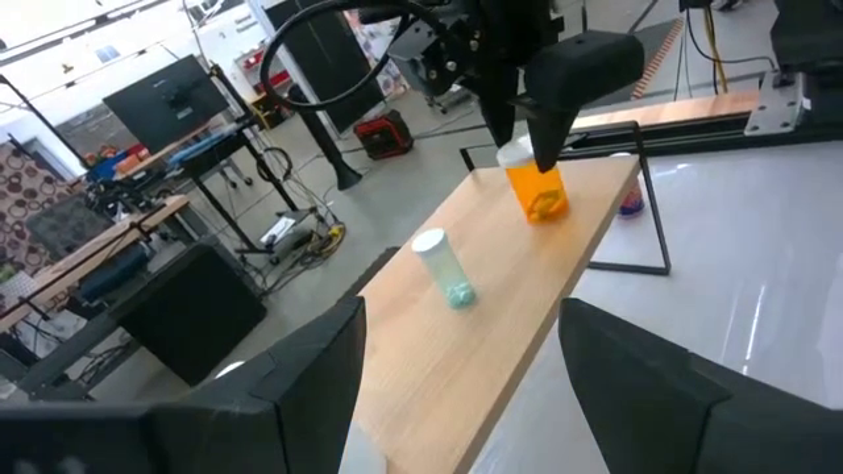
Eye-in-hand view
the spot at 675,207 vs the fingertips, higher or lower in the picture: higher
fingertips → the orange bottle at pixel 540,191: 271 mm
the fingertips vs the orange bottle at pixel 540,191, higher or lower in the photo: lower
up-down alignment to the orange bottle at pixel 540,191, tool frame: 28 mm down
